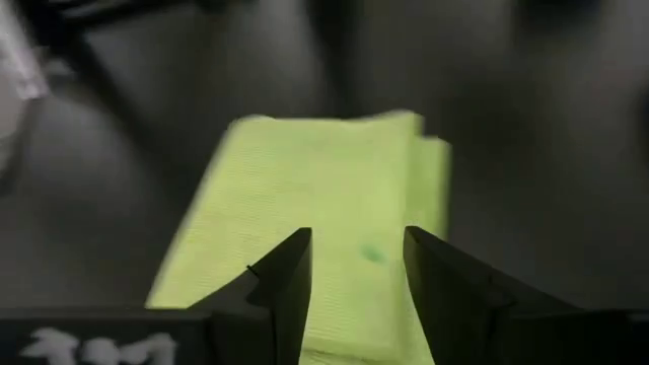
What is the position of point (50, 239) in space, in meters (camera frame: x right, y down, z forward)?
(-0.196, 0.039, 0.231)

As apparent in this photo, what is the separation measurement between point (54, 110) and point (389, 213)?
337 mm

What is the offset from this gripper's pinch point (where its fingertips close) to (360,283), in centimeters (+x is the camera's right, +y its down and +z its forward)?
(0.7, 3.3, 6.1)

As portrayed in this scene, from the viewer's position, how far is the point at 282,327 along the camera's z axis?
6.5 cm

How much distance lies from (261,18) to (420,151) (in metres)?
0.236

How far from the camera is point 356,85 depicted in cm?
26.8

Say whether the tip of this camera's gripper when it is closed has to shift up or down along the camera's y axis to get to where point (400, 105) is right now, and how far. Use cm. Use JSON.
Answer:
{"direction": "up", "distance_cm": 7.8}

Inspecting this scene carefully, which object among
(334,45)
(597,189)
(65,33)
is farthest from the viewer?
(65,33)

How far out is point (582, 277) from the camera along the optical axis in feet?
0.550

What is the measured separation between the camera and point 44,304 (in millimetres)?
205

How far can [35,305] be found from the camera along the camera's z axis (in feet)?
0.673

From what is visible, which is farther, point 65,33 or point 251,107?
point 65,33

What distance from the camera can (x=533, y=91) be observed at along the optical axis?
237mm

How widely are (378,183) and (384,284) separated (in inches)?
2.39

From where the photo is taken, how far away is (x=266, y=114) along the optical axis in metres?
0.267

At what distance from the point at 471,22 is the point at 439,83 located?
8.3cm

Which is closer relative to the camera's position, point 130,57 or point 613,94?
point 613,94

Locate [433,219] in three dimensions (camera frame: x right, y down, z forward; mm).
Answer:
(63, 20, 192)

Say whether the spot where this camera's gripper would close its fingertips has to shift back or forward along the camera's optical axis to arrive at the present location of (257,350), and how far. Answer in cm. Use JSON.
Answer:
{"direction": "back", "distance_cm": 5.9}

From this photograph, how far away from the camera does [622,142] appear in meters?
0.205

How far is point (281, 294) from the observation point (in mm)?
64

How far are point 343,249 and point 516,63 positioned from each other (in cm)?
20.5

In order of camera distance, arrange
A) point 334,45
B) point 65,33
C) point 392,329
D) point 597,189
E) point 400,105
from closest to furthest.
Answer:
1. point 392,329
2. point 597,189
3. point 400,105
4. point 334,45
5. point 65,33

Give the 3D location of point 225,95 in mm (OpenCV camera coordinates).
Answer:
(-88, -77, 286)

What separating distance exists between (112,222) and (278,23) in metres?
0.240

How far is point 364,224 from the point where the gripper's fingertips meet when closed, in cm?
7.8
